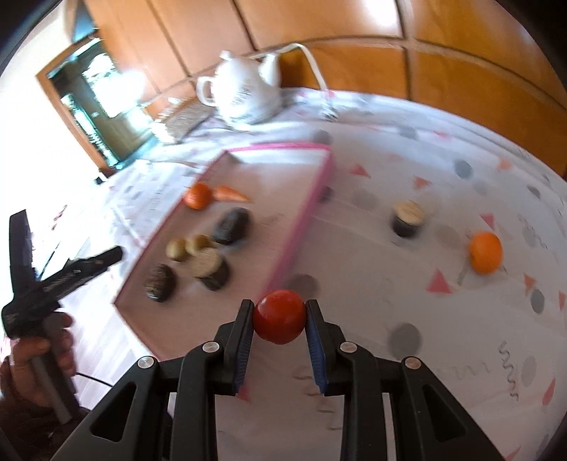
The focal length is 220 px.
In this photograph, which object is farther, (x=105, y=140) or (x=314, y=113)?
(x=105, y=140)

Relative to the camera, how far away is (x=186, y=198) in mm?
282

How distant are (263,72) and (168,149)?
0.377 metres

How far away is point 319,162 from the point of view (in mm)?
274

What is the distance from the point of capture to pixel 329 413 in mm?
127

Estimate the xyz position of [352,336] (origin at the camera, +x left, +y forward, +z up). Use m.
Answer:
(-0.059, 0.158, -0.072)

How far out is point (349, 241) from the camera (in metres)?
0.209

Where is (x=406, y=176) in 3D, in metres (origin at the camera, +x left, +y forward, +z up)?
(-0.164, 0.236, 0.092)

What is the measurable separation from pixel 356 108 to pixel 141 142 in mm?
4311

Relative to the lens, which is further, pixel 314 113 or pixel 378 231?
pixel 314 113

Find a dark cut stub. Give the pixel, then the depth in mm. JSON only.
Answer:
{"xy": [408, 218], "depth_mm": 179}

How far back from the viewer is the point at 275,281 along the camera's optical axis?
18.2cm

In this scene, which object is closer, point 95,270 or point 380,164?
point 95,270

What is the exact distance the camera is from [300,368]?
15.5 cm

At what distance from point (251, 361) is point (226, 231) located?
129 millimetres

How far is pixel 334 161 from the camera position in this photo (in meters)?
0.279

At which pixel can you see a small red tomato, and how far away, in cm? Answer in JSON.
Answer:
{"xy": [280, 321], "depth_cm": 10.3}

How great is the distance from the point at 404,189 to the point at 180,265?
291mm

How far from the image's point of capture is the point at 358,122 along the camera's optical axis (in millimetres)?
328
